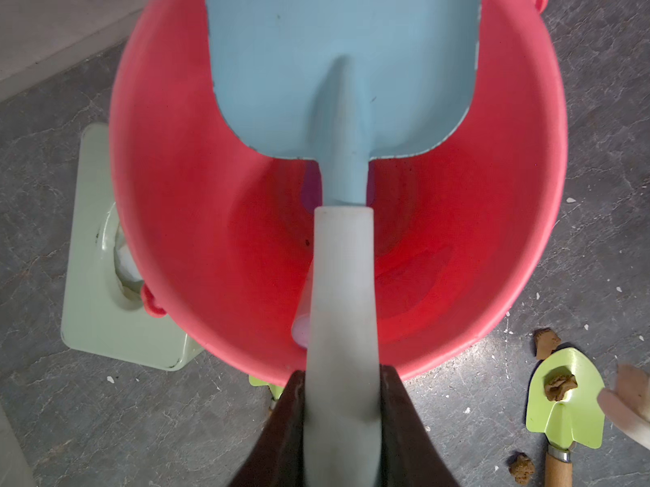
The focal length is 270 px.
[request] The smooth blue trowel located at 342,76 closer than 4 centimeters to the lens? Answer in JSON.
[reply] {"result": false}
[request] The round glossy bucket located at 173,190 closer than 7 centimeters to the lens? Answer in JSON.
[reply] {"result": false}
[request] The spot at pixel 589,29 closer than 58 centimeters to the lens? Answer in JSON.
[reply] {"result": true}
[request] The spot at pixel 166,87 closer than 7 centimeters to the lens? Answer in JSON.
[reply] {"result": false}
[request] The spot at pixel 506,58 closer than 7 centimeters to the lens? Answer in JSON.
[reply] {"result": false}
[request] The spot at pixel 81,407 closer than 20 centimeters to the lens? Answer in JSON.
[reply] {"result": false}
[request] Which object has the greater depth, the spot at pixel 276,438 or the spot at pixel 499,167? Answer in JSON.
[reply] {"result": "spot at pixel 499,167"}
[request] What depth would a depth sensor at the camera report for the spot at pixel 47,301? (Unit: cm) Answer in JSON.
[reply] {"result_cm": 35}
